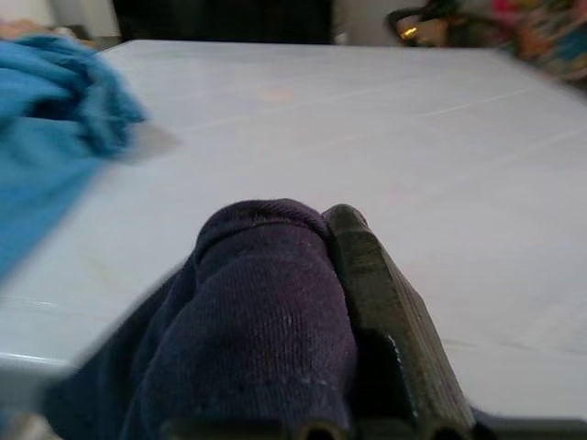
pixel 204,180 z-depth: 30 cm
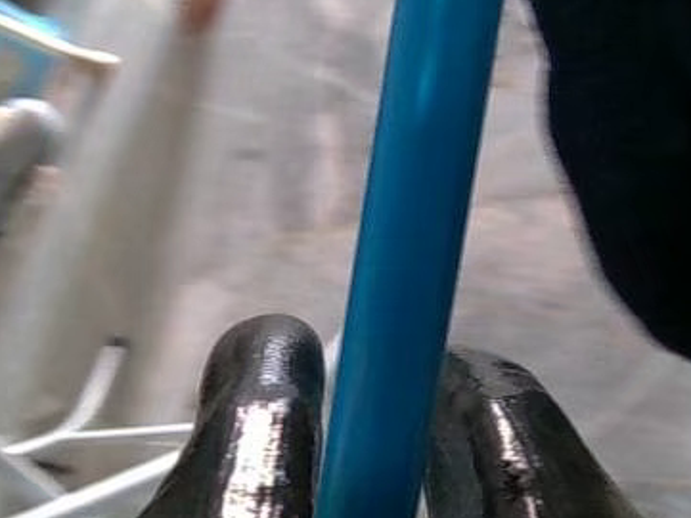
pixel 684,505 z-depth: 69 cm
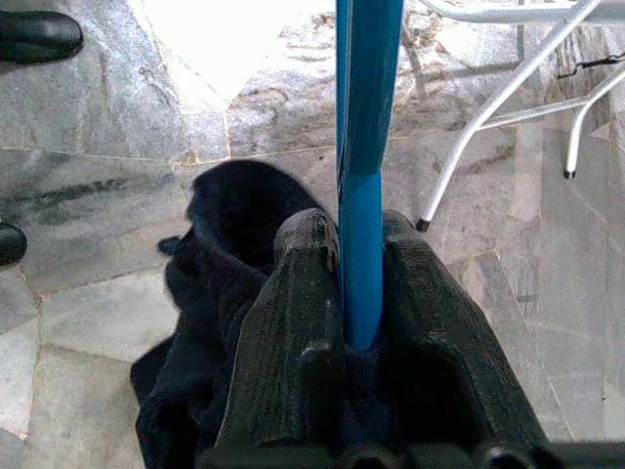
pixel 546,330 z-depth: 108 cm
